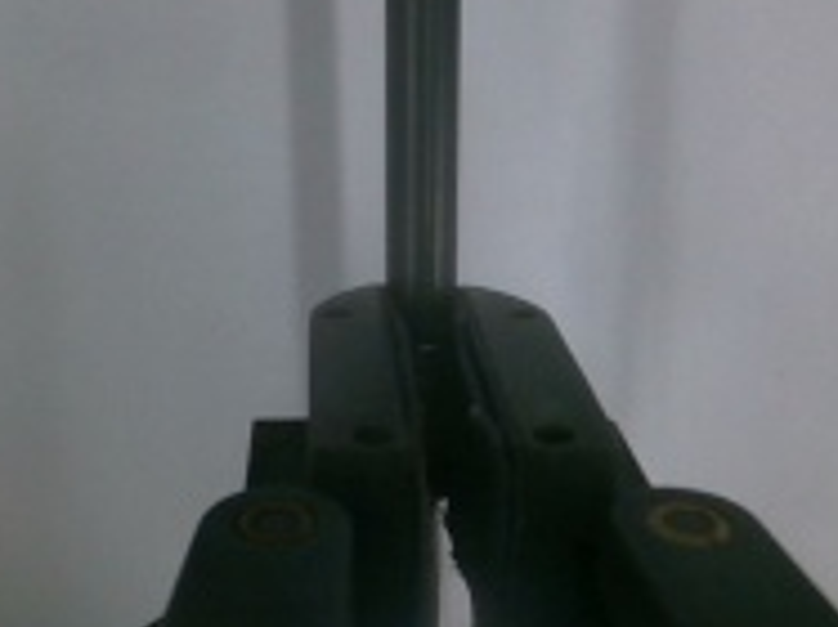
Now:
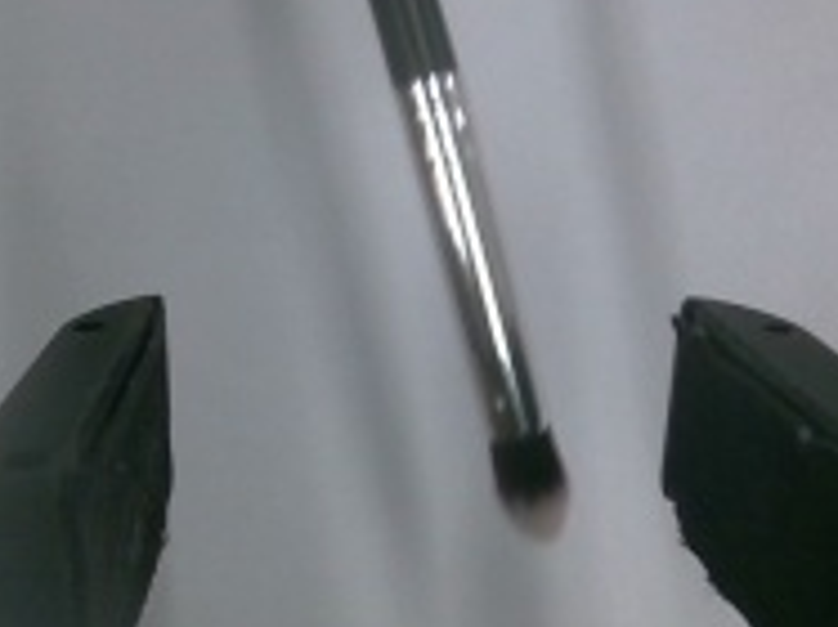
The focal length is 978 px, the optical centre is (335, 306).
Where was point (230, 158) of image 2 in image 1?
[285, 102]
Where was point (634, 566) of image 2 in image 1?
hidden
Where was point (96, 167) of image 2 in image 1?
[143, 103]
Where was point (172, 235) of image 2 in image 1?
[220, 179]
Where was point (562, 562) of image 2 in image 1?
hidden
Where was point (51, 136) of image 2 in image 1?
[97, 66]
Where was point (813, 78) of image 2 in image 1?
out of view
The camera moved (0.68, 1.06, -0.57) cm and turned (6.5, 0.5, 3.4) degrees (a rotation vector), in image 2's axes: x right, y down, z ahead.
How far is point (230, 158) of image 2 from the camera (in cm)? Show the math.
Match in image 1: (285, 102)
Lens distortion: small
Corrected for the turn = (285, 102) rotated by (-6.5, -0.5, -3.4) degrees = (269, 219)
Disparity in y = 219 - 158 = 61 px
Pixels from centre = 219 - 306 = -87 px
Depth = (focal length * move down - pixels from centre * move ahead) / disparity = (978 * 1.06 - (-87) * (-0.57)) / 61 = (1036.68 - 49.59) / 61 = 987.09 / 61 = 16.2 cm
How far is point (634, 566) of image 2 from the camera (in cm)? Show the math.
Match in image 1: hidden, so can't triangulate
Depth ~ 16.0 cm
